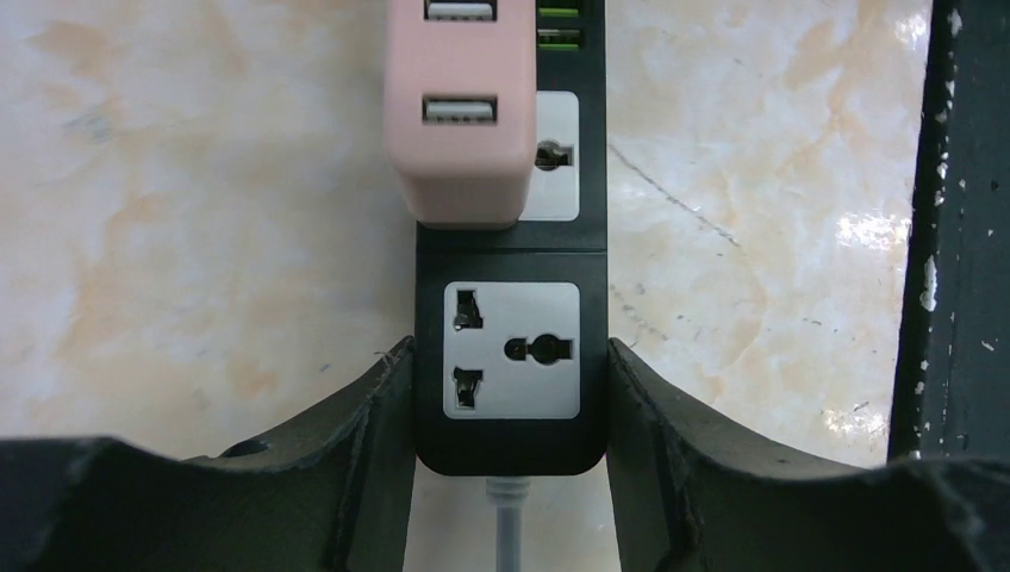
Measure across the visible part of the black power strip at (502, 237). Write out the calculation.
Physical span ~ 4.8 cm
Endpoints: (417, 237), (606, 237)
Span in pixels = 606 - 417 = 189 px
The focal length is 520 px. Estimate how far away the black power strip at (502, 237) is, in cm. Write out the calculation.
Depth = focal length * physical span / span in pixels = 520 * 4.8 / 189 = 13.2 cm
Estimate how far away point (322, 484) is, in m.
0.067
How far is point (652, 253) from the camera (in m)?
0.167
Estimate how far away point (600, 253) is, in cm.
13.1
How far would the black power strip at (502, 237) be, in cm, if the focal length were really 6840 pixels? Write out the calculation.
Depth = focal length * physical span / span in pixels = 6840 * 4.8 / 189 = 173.7 cm
